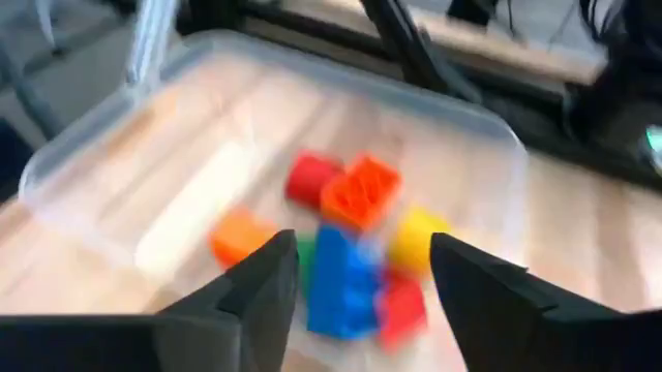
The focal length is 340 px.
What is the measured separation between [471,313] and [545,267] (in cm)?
16.9

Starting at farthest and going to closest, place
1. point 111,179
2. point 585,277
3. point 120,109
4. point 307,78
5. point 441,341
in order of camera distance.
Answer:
point 307,78
point 120,109
point 111,179
point 585,277
point 441,341

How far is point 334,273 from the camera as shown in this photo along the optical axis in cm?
16.3

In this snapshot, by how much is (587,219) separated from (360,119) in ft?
0.609

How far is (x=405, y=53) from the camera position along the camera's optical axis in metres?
0.283

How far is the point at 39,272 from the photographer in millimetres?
191

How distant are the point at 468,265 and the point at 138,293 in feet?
0.600

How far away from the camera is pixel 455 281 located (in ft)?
0.288

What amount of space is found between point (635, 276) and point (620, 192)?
74mm

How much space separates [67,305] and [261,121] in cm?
17.6

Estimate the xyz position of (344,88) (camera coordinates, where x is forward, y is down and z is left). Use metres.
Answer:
(0.315, -0.093, -0.008)

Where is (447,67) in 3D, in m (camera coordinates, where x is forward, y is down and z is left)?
(0.289, -0.103, -0.096)

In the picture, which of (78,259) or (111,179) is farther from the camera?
(111,179)

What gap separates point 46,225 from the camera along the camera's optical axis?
0.209 metres

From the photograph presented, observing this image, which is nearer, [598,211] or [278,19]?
[598,211]

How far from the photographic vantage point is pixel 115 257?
19.9 cm

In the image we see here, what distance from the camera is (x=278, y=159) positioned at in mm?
255

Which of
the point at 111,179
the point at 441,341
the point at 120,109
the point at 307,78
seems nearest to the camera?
the point at 441,341

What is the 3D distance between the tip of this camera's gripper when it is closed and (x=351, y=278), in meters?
0.060

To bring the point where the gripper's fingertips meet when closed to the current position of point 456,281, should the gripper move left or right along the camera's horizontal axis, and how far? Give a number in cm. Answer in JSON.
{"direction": "right", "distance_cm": 2.1}

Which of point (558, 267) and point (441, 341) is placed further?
point (558, 267)

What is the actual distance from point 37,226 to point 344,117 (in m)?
0.227

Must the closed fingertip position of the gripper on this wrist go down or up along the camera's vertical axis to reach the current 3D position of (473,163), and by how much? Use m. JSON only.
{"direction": "up", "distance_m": 0.037}

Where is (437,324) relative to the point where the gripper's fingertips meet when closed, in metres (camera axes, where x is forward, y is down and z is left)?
(0.078, 0.058, -0.046)

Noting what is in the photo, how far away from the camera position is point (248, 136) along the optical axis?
10.55 inches

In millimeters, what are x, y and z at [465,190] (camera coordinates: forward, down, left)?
(250, 2, -96)

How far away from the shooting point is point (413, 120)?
29.4 cm
